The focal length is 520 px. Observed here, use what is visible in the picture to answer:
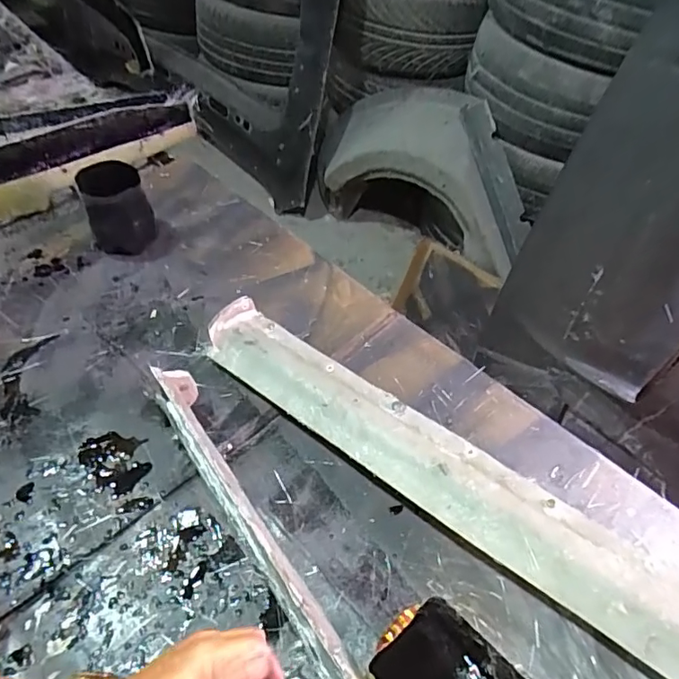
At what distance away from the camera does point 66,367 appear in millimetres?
728

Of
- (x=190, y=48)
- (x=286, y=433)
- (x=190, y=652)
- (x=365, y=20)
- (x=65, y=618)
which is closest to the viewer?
(x=190, y=652)

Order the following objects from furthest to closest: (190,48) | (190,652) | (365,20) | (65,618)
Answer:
(190,48), (365,20), (65,618), (190,652)

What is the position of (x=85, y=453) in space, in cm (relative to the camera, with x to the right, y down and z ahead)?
(-31.3, 14.0, 64.0)

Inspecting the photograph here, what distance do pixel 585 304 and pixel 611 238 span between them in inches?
5.57

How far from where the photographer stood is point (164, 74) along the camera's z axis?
215.3 cm

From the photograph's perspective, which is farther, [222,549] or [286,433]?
[286,433]

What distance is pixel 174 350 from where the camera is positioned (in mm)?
764

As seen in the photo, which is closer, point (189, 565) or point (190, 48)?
point (189, 565)

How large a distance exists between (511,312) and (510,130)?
0.62 m

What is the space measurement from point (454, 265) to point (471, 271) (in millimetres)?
56

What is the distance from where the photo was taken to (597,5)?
1.21 metres

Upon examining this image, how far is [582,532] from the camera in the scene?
571mm

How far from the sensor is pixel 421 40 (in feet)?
5.44

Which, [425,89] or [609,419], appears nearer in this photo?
[609,419]

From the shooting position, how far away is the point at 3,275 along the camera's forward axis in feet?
2.69

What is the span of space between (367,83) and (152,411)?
159.2 centimetres

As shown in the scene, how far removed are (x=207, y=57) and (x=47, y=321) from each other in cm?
193.7

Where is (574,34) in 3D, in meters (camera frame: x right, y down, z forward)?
(0.579, -0.751, 1.276)

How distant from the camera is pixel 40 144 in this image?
2.976 ft

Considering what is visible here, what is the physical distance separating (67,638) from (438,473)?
0.42 m

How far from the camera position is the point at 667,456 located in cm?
104.0

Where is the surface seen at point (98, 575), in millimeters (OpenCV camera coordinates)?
(-262, 256, 562)
